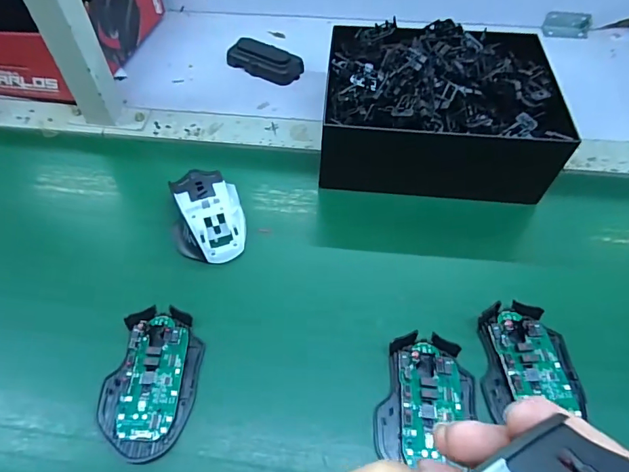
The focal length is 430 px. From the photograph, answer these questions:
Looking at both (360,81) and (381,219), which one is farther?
(381,219)

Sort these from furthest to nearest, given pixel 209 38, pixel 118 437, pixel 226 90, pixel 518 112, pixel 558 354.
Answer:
pixel 209 38
pixel 226 90
pixel 518 112
pixel 558 354
pixel 118 437

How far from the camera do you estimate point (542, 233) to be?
567 millimetres

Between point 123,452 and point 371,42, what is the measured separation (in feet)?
1.548

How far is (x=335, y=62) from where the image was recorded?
46.4 cm

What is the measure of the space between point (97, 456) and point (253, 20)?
0.617 metres

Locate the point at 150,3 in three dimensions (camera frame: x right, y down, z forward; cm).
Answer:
(-24.1, -34.2, 61.2)

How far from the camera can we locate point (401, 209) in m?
0.487

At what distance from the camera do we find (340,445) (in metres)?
0.325

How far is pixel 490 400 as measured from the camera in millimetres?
348

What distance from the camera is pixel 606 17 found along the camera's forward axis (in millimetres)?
692

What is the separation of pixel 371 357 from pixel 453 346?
67 mm

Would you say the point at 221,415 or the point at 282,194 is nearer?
the point at 221,415

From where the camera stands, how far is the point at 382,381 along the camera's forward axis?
1.159ft

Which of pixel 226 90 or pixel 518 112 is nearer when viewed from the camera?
pixel 518 112

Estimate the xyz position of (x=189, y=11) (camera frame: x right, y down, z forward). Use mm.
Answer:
(-201, -360, 672)

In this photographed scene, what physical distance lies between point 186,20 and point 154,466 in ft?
2.042

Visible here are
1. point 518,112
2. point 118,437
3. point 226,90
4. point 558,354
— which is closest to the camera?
point 118,437

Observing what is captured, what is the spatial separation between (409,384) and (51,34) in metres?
0.467

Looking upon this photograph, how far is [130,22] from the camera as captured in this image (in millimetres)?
569

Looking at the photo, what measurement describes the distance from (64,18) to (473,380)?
0.490 m

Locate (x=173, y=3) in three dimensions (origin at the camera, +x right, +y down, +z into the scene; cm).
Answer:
(-22.2, -36.4, 65.7)

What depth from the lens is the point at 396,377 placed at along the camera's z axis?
0.351m
